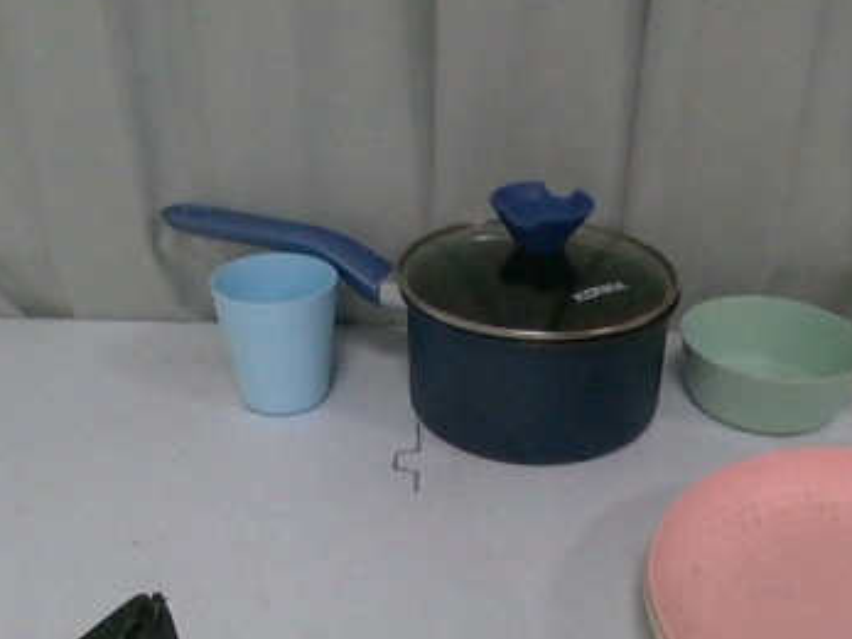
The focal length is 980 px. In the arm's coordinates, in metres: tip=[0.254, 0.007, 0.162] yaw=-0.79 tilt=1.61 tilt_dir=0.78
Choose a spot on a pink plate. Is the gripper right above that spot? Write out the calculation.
Pink plate: at (823, 581)
Spot straight below the gripper: below the picture
Error right in the picture: about 0.177 m
Error up in the picture: about 0.302 m
Picture right, in the arm's axes = (cos(yaw), sin(yaw)) = (cos(-0.79), sin(-0.79)) = (0.704, -0.710)
Picture up, in the arm's axes = (-sin(yaw), cos(yaw)) = (0.710, 0.704)
Move = error right * picture right + error up * picture up = 0.177 * (0.704, -0.710) + 0.302 * (0.710, 0.704) = (0.339, 0.087) m
Goal = tip + move = (0.254, 0.007) + (0.339, 0.087) = (0.593, 0.094) m
Distance to move = sqrt(0.339^2 + 0.087^2) = 0.350 m
Lined up (within 0.02 m)? 0.350 >= 0.02, so no
